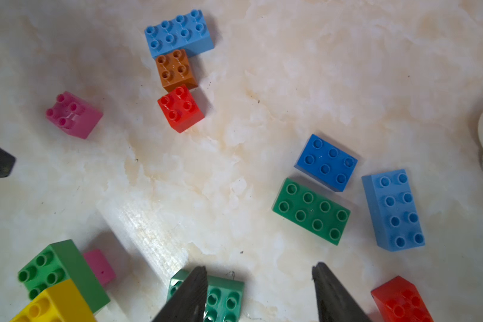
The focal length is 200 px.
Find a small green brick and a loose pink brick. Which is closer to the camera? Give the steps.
Small green brick: pixel (225, 303), depth ≈ 17.2 cm
Loose pink brick: pixel (73, 113), depth ≈ 20.0 cm
Depths: 17.2 < 20.0
Answer: small green brick
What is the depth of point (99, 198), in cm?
20.7
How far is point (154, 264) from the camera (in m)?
0.20
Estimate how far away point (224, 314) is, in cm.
16.9
